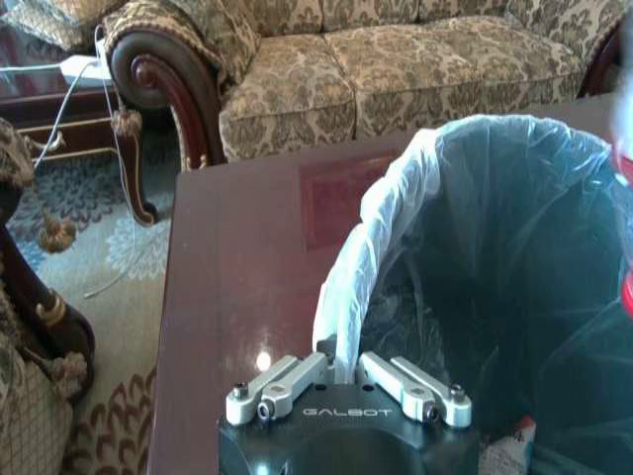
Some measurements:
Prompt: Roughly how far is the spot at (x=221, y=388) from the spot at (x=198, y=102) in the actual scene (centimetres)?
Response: 91.6 cm

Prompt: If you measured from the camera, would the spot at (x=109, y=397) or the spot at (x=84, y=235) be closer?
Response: the spot at (x=109, y=397)

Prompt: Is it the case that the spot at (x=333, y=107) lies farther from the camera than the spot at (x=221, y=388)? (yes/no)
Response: yes

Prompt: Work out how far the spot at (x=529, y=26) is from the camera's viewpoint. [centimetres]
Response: 167.1 cm

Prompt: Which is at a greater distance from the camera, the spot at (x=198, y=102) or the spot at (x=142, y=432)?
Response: the spot at (x=198, y=102)

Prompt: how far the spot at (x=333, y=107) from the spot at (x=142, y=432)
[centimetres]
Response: 104.9 cm

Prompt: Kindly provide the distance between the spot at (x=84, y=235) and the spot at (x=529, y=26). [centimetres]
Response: 232.6 cm

